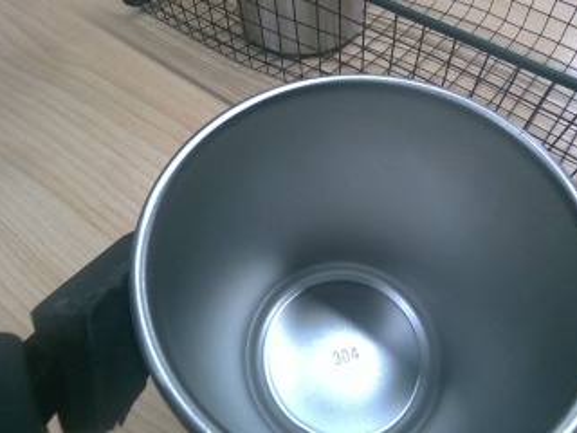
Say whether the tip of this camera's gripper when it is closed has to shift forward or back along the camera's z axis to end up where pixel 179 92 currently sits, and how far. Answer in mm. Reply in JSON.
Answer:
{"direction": "forward", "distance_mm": 141}

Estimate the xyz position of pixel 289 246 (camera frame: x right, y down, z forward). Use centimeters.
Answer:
(0.1, 0.8, 10.7)

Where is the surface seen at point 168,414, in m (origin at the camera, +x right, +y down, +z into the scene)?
(-0.045, 0.074, 0.151)

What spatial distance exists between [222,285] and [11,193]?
0.18m

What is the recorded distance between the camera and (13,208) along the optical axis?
0.695 ft

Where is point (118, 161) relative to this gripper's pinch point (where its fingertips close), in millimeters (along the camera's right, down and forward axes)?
(-112, -37, 113)

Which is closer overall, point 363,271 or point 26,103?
point 363,271

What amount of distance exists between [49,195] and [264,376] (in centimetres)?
17.1

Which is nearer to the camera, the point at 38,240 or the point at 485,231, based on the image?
the point at 485,231

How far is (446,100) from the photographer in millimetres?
78

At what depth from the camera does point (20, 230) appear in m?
0.20

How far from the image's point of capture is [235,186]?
0.09m

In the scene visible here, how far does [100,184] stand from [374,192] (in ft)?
0.56

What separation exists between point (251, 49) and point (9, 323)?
0.686 feet

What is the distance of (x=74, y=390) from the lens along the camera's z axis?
0.06 m

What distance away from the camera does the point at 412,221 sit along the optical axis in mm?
97

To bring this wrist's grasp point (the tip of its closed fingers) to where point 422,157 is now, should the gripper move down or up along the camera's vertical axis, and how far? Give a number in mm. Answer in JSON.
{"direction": "up", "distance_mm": 20}

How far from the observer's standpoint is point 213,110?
241mm

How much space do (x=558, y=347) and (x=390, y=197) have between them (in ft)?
0.15

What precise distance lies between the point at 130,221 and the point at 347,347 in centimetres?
13.8

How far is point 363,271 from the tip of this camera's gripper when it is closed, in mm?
13

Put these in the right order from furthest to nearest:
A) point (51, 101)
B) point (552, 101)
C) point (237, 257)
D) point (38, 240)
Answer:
point (51, 101), point (552, 101), point (38, 240), point (237, 257)

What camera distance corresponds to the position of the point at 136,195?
0.21 metres

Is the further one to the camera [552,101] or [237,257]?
[552,101]

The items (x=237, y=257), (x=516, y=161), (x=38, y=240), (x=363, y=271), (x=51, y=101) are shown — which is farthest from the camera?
(x=51, y=101)

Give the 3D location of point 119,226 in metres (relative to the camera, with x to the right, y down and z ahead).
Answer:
(-0.083, 0.005, 0.201)

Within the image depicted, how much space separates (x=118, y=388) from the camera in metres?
0.07
